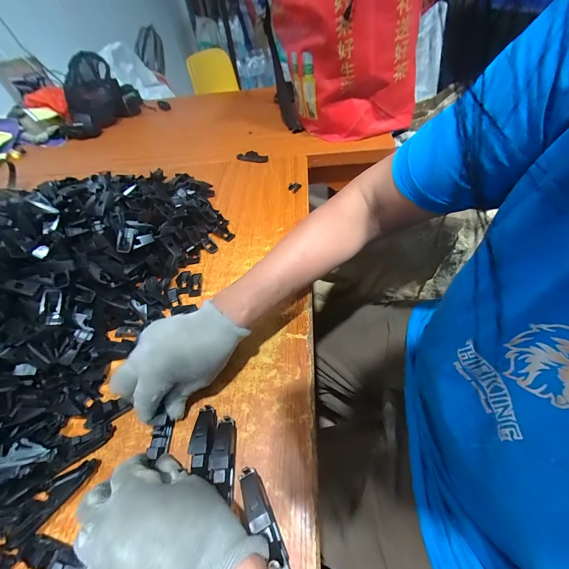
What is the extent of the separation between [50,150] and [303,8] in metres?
0.768

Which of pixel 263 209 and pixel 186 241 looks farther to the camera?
pixel 263 209

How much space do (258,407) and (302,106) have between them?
2.280 feet

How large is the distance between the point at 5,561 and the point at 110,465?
9.1 cm

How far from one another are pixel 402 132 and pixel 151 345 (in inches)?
30.57

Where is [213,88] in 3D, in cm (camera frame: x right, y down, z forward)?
(-49.2, -134.9, 186.0)

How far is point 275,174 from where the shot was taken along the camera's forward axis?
592 millimetres

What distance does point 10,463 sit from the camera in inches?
9.64

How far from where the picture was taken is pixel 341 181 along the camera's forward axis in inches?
27.18

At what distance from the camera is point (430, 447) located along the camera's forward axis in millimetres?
310

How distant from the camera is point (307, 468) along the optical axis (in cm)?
25.5

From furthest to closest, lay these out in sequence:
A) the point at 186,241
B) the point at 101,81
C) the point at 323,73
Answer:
the point at 101,81 > the point at 323,73 > the point at 186,241

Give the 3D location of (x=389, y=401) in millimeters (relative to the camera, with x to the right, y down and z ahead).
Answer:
(149, 166, 384)

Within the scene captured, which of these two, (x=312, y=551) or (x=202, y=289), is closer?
(x=312, y=551)

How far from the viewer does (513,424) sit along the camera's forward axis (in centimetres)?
20.7

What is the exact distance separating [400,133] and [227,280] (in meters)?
0.625

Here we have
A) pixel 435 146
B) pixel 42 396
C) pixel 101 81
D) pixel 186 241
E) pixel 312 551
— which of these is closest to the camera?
pixel 312 551

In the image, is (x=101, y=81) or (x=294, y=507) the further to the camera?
(x=101, y=81)

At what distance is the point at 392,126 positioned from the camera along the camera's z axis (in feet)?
2.131

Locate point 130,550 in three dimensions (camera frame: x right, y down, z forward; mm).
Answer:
(-100, 173, 176)

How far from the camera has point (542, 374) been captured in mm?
195

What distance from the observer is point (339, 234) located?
12.12 inches

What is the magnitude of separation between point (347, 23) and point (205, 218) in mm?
447
